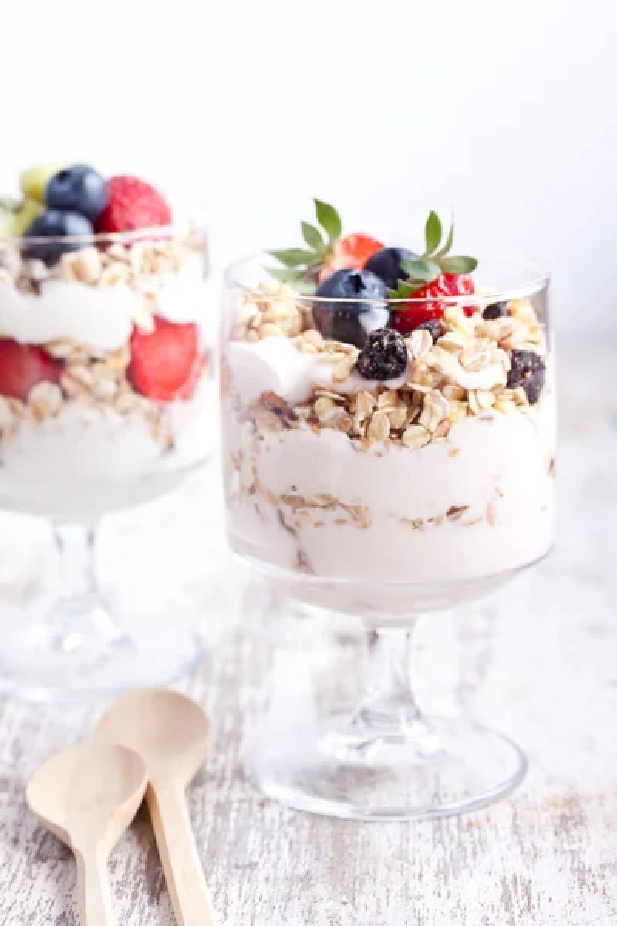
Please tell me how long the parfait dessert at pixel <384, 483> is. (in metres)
0.127 metres
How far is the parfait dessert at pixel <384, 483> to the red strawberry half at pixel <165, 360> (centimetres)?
11.1 centimetres
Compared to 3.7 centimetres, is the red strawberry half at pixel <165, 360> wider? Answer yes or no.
no
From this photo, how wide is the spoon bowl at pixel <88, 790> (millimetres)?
27 millimetres
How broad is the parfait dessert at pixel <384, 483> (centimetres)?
7.2 centimetres
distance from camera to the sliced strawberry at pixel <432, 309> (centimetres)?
45.0 centimetres
